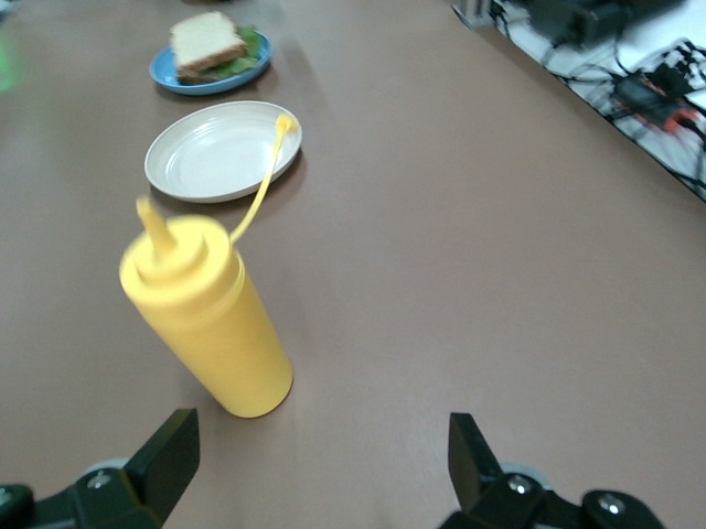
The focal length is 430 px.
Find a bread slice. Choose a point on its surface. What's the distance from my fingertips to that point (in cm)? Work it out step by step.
Where the fingertips would meet: pixel (327, 421), depth ≈ 16.4 cm
Bread slice: pixel (204, 41), depth ≈ 66.2 cm
Ahead = object depth - fingertip depth = 66.2 - 16.4 = 49.8 cm
Right of the fingertips ≈ -22.5 cm
Down from the fingertips ≈ -41.2 cm
Straight-line distance = √(ahead² + right² + down²) = √(49.8² + (-22.5)² + (-41.2)²) = 68.4 cm
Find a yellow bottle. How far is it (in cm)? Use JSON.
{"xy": [184, 278], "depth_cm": 21.7}
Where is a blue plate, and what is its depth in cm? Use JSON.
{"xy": [162, 71], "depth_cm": 70.0}
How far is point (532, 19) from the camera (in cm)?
69.9
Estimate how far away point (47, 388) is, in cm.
37.6
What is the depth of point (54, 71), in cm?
77.1
